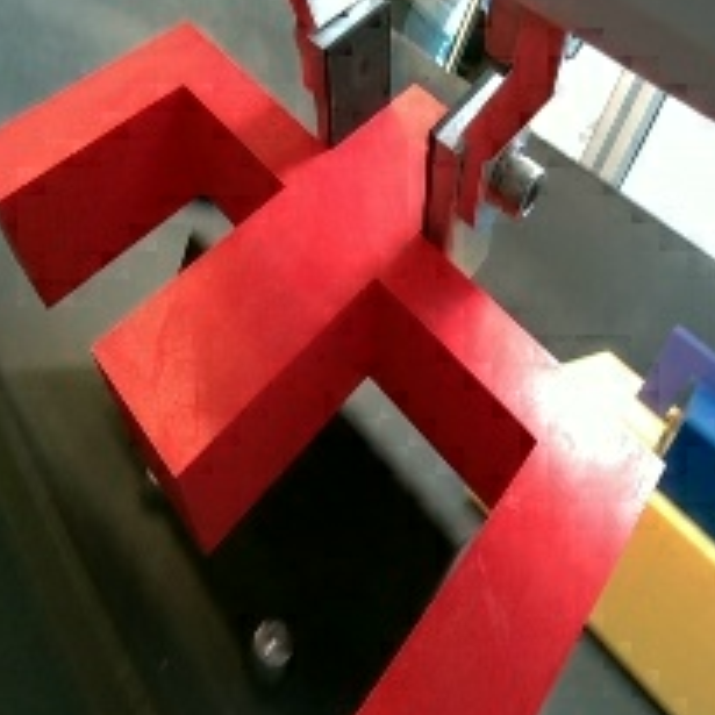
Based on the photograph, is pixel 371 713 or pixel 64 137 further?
pixel 64 137

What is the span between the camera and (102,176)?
0.475 ft

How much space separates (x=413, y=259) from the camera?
4.83 inches

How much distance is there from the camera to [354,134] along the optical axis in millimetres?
141

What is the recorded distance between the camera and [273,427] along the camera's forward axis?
4.60 inches

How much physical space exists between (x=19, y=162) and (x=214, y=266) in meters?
0.058

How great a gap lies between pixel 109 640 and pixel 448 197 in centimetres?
8.9

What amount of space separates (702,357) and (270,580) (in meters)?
0.303

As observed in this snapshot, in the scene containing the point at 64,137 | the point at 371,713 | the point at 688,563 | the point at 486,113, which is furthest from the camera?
the point at 688,563

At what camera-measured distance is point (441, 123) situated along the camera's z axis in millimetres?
112

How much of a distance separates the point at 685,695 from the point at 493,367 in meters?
0.177

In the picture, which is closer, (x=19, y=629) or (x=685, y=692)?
(x=19, y=629)

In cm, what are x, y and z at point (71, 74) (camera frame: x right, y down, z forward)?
(-15.8, -11.8, 29.9)

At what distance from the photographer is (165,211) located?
0.545 ft

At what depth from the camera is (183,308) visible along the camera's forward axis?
11.4 cm

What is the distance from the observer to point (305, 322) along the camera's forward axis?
0.114 m

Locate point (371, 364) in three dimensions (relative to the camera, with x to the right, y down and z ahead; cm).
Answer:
(0.4, 0.1, 13.9)

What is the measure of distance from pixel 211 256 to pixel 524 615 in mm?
83

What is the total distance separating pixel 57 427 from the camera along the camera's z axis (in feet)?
0.515

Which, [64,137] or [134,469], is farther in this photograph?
[134,469]

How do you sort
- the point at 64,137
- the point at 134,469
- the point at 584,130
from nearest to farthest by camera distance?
the point at 64,137 → the point at 134,469 → the point at 584,130

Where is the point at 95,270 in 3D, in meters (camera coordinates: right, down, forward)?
(-0.076, -0.019, 0.158)

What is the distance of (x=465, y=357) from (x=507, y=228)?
47.7 centimetres
